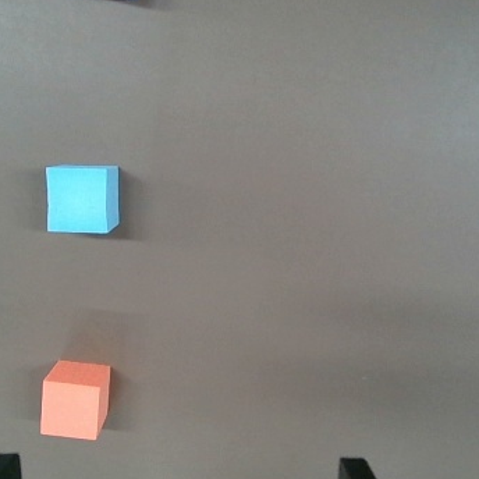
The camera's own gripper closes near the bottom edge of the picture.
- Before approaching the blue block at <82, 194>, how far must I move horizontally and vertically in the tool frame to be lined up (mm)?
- 117 millimeters left; 94 millimeters up
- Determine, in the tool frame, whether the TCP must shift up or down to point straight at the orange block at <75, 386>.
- down
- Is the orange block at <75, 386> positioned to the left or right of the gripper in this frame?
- left
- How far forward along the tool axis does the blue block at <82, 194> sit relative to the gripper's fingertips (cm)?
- around 36.2 centimeters
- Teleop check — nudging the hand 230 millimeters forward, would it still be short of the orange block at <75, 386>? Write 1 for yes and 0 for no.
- 1
